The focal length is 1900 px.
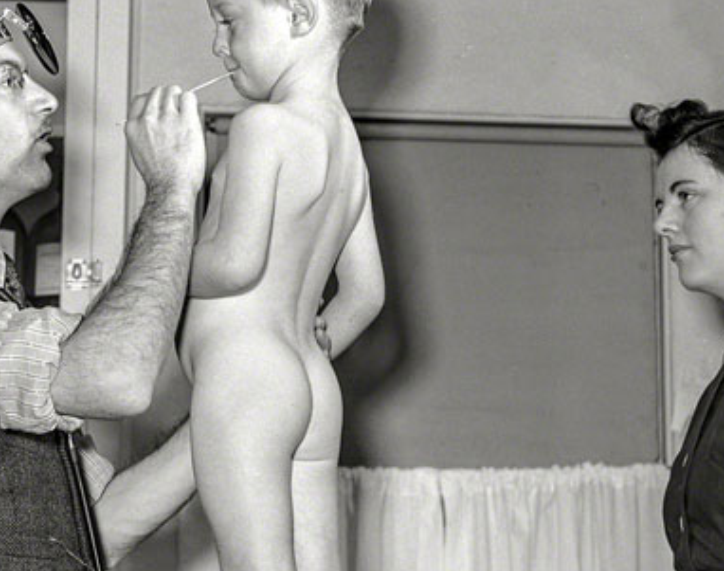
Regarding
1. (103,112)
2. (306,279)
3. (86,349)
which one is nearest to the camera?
(86,349)

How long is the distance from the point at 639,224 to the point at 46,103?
67.7 inches

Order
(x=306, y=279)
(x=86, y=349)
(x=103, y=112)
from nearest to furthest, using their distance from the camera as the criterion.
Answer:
(x=86, y=349) < (x=306, y=279) < (x=103, y=112)

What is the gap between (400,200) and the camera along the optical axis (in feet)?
10.6

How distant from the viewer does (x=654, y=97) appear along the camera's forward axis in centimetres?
329

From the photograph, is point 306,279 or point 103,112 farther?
point 103,112

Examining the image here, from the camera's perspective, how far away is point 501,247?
324 centimetres

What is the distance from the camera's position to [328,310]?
193cm

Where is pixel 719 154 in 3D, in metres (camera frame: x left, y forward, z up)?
(-0.41, 2.22, 0.15)

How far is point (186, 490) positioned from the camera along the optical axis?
176cm

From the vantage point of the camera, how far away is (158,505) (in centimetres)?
176

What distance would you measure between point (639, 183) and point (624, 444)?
17.8 inches

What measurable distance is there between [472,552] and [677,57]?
3.04 feet

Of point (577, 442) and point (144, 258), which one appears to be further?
point (577, 442)

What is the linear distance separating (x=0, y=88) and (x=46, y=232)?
1171mm

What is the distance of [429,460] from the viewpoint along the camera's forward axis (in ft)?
10.3

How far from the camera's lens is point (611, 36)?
3293mm

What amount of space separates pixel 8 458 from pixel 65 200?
1320 mm

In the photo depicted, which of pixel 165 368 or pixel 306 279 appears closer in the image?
pixel 306 279

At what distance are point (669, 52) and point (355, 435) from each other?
0.86 meters

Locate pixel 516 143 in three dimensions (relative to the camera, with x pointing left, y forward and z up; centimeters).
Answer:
(-26, 327, 24)

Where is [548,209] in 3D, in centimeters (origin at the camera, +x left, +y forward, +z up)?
(-32, 326, 13)

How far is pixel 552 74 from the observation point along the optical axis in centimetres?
327
